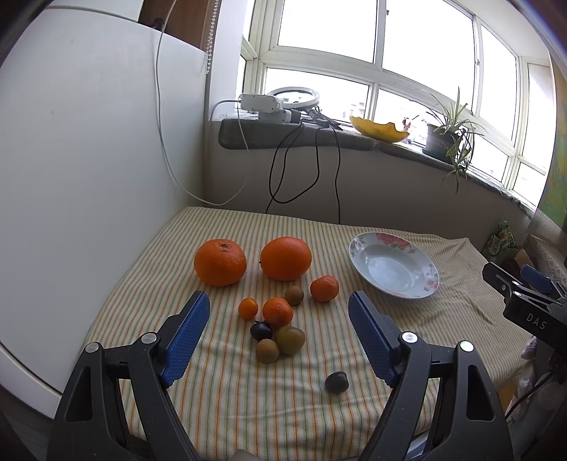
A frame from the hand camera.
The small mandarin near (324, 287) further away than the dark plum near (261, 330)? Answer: yep
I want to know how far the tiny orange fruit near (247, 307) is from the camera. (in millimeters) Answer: 242 millimeters
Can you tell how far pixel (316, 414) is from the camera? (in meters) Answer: 0.154 meters
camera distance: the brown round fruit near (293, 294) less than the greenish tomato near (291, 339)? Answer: nope
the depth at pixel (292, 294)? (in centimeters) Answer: 27.4 centimeters
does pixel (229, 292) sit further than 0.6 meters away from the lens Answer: nope
